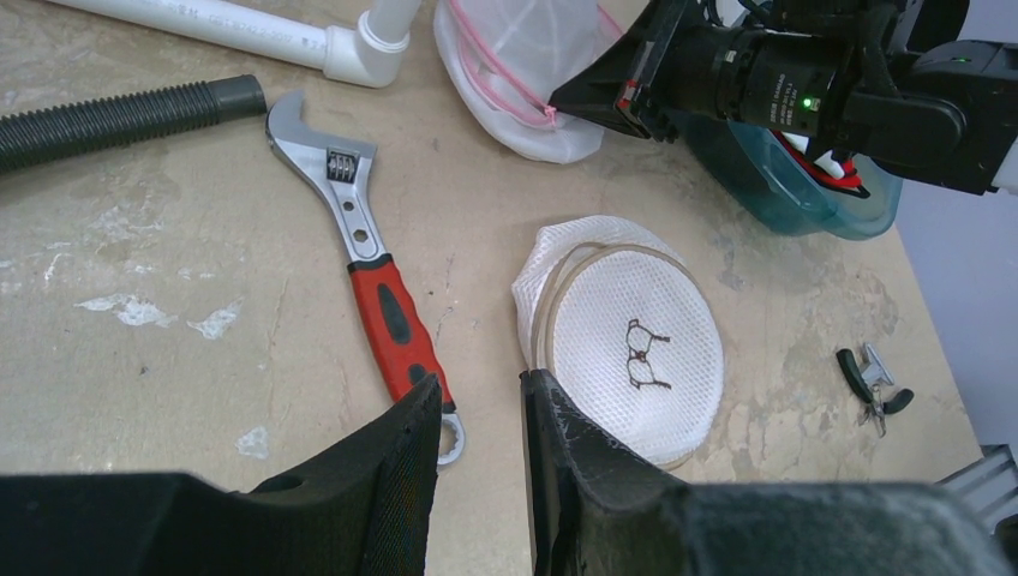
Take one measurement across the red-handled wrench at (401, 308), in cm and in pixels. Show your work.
Physical size: about 24.6 cm
Opposite edges: (297, 91), (465, 440)
Apparent size = sqrt((465 - 297)^2 + (440 - 91)^2) = 387 px
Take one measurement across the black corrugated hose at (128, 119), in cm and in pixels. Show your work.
Physical size: about 2.4 cm
Opposite edges: (123, 97), (134, 142)
Apparent size = sqrt((134 - 123)^2 + (142 - 97)^2) = 46 px
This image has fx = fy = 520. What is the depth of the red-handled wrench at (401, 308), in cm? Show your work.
Distance from the camera = focal length * physical size / apparent size = 520 * 24.6 / 387 = 33.1 cm
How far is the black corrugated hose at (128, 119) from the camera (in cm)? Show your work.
Distance from the camera = focal length * physical size / apparent size = 520 * 2.4 / 46 = 27.1 cm
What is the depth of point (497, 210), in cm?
39.0
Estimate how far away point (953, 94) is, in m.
0.25
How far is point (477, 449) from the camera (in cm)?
33.1
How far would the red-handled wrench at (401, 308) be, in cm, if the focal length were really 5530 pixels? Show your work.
Distance from the camera = focal length * physical size / apparent size = 5530 * 24.6 / 387 = 351.5 cm
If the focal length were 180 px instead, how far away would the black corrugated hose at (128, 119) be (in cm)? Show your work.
Distance from the camera = focal length * physical size / apparent size = 180 * 2.4 / 46 = 9.4 cm
